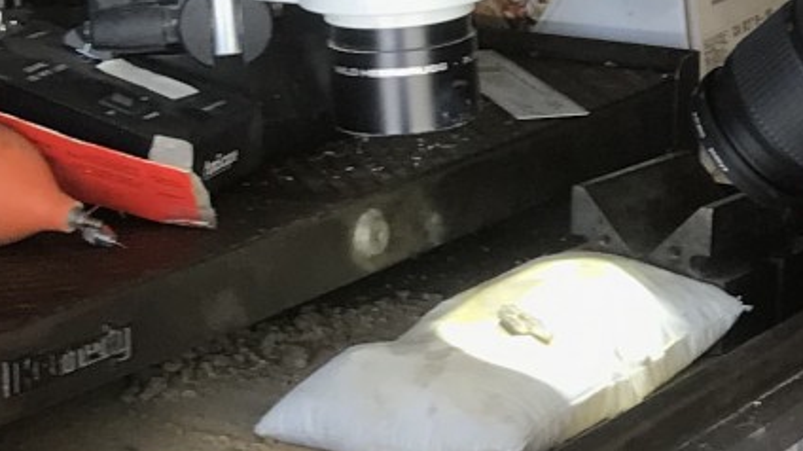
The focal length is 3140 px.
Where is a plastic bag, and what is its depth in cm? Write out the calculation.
Position in the image: (506, 364)
Edge pixels: (264, 436), (737, 300)
Span in the image = √((737 − 264)² + (436 − 300)²) = 492 px
Real span ≈ 23.1 cm
Distance from the camera = focal length × real span ÷ span in the image = 3140 × 23.1 ÷ 492 = 147.4 cm
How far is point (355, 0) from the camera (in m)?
1.529
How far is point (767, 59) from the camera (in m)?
1.605
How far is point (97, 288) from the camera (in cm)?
144.8
